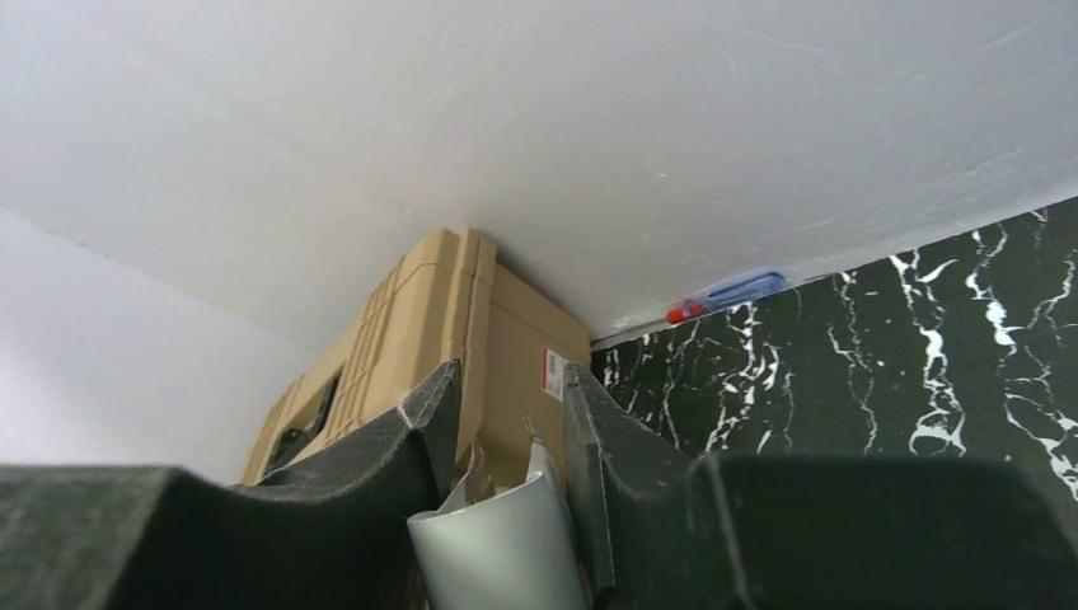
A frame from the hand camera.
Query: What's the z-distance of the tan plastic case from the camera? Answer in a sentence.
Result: Its depth is about 46.1 cm.
